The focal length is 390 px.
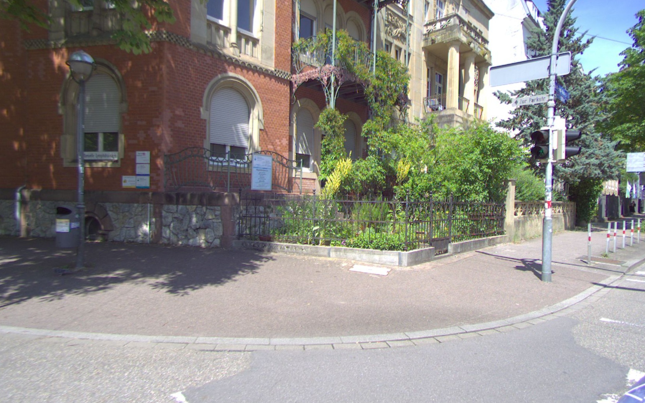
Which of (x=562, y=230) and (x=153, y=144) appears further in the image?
(x=562, y=230)

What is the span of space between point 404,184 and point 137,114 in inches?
319

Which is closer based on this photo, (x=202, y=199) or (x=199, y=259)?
(x=199, y=259)

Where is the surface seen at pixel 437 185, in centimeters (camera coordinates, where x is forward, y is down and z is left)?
(1308, -53, -386)

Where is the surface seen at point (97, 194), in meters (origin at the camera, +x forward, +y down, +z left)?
(10.44, -0.19, 5.99)

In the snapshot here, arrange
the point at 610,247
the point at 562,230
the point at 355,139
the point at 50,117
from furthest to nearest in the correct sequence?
the point at 562,230 → the point at 355,139 → the point at 610,247 → the point at 50,117

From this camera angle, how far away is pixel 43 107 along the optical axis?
1084cm

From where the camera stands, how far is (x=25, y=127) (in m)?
11.0

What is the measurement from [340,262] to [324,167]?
4664 millimetres

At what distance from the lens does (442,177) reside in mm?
12718

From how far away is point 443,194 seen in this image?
1245 centimetres

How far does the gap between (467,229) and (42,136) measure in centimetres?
1220

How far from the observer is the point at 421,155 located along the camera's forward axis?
14368 millimetres

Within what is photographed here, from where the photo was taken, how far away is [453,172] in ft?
45.3

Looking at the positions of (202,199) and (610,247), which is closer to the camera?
(202,199)

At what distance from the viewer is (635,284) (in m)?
7.43

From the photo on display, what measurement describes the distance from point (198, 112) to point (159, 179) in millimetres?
2105

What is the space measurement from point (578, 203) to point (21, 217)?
25933 mm

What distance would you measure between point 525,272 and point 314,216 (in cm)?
454

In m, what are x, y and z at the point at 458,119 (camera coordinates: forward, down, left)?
(18.96, -3.84, -6.64)

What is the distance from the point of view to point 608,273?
27.8 ft

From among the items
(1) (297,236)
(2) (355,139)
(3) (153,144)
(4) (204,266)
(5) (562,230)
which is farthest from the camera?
(5) (562,230)

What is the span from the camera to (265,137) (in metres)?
12.5
